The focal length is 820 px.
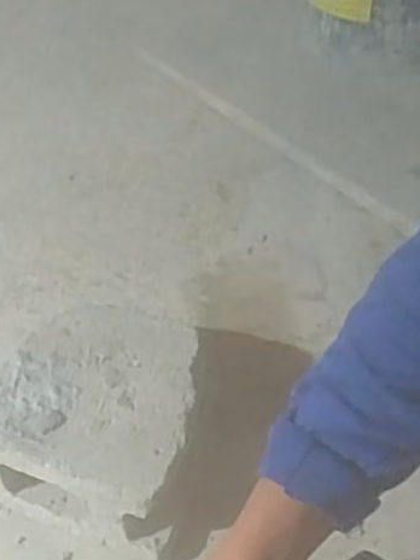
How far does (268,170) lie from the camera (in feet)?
3.625

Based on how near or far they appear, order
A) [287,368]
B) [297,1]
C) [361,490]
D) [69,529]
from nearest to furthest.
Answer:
1. [361,490]
2. [69,529]
3. [287,368]
4. [297,1]

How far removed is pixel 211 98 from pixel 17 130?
28.5 centimetres

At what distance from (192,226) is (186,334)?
31.6 cm

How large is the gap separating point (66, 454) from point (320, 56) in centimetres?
83.4

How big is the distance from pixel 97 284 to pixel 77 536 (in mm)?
344

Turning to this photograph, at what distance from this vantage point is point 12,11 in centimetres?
147.5

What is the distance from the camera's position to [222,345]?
0.846 meters

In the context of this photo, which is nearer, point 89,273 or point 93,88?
point 89,273

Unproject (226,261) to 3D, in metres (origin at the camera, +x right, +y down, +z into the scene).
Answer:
(0.018, -0.020, 0.975)

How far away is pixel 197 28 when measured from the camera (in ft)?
4.457

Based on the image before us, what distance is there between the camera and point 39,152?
114.1 centimetres

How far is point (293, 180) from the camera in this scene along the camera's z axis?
108.8 cm

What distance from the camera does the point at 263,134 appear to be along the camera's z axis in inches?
45.40

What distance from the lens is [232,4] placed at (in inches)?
51.95

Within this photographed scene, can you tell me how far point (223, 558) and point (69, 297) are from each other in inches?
21.44

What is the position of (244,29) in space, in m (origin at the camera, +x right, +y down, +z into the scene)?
(0.049, -0.368, 1.311)

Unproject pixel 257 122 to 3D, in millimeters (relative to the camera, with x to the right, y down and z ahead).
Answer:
(64, -210, 1174)

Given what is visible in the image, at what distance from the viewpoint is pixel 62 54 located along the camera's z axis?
4.546 ft

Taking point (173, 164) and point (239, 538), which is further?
point (173, 164)

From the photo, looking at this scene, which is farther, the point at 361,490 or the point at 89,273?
the point at 89,273

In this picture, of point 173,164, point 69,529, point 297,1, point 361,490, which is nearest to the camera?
point 361,490

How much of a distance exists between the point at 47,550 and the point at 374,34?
2.793 ft
